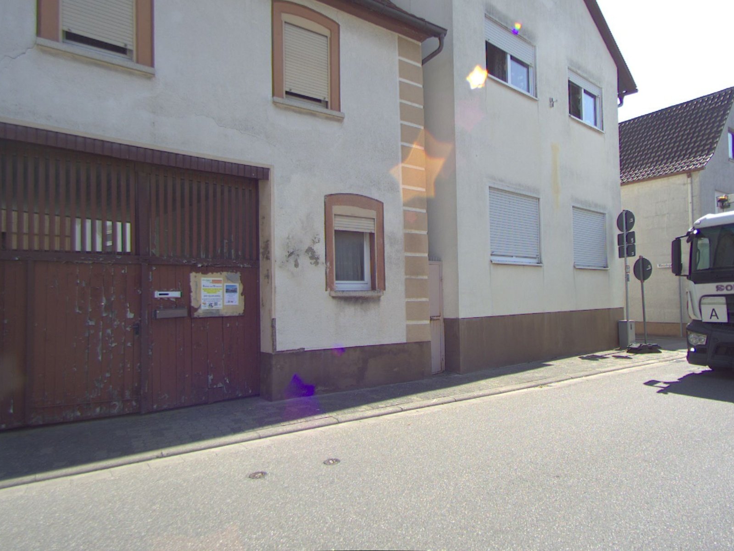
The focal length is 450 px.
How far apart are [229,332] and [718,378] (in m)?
8.16

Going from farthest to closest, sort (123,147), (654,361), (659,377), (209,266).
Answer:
(654,361) → (659,377) → (209,266) → (123,147)

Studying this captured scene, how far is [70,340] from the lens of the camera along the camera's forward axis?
5.49m

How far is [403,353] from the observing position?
7.85 metres

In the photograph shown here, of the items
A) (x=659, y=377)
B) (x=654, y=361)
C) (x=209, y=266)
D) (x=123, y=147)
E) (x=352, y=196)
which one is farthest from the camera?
(x=654, y=361)

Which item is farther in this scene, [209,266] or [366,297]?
[366,297]

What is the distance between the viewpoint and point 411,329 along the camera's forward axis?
25.9 ft

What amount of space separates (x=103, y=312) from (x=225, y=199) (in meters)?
2.72

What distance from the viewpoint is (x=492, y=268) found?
928 cm

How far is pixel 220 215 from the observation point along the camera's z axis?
6.52 metres

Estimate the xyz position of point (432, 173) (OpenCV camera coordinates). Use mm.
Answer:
(1292, -1904, 8822)

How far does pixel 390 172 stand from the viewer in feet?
25.8

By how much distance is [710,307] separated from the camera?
27.5 feet

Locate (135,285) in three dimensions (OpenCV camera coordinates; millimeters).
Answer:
(-2975, 128, 5845)

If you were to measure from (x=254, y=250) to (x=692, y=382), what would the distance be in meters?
7.26

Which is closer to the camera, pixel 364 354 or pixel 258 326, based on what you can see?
pixel 258 326

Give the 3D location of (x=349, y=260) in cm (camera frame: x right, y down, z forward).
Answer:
(-29, -25, 788)

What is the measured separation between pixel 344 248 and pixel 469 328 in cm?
294

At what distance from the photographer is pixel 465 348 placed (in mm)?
8668

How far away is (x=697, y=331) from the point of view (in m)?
8.70

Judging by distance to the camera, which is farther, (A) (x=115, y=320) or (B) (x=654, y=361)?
(B) (x=654, y=361)

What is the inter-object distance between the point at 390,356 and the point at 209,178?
12.9ft

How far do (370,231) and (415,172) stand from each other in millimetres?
1465
